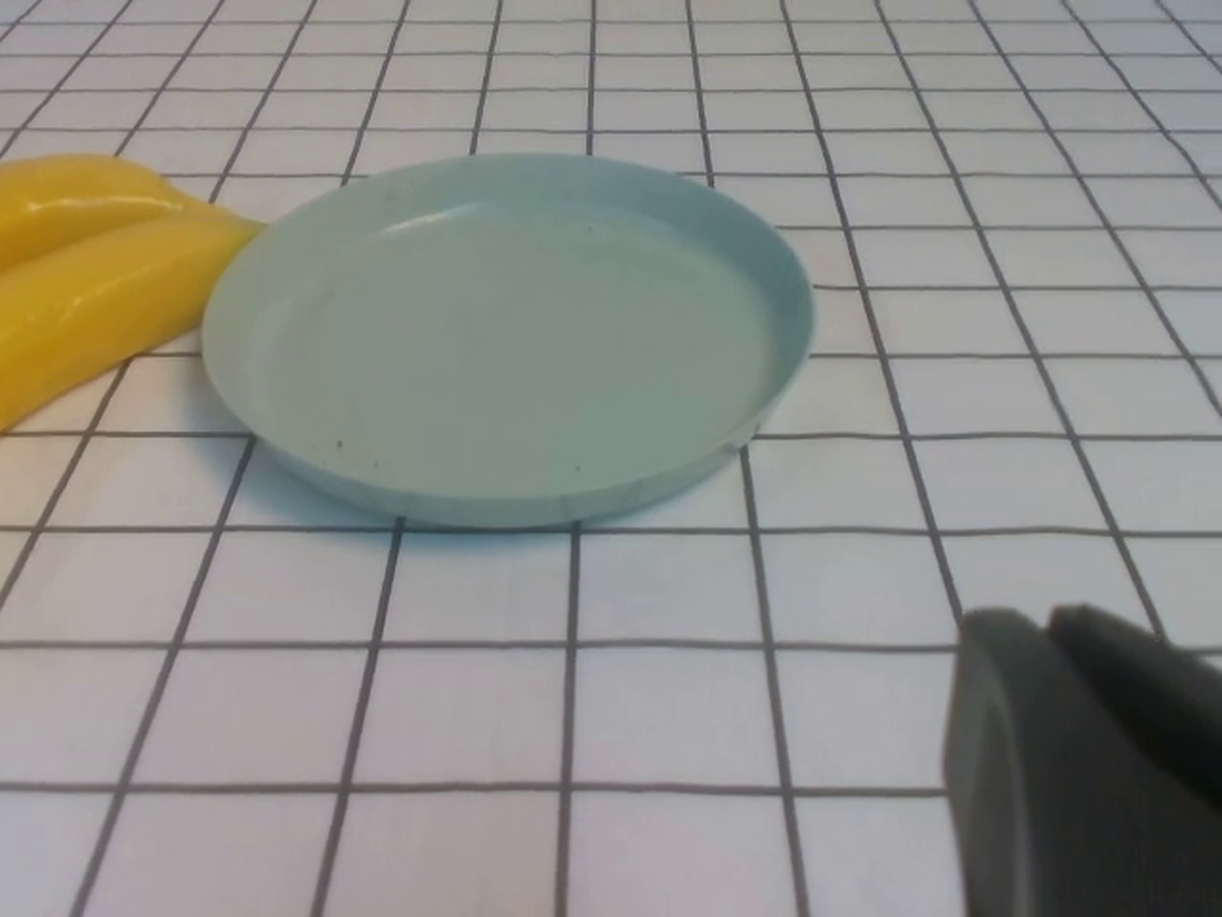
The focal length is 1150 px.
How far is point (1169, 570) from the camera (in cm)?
31.5
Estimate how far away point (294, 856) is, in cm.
25.2
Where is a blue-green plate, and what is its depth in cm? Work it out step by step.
Location: (497, 323)
Opposite edges: (201, 341), (810, 341)
Apparent size = 810 - 201 = 609 px
Real size ~ 19.1 cm
Depth = focal length * real size / apparent size = 1150 * 19.1 / 609 = 36.1 cm
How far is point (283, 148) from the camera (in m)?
0.50
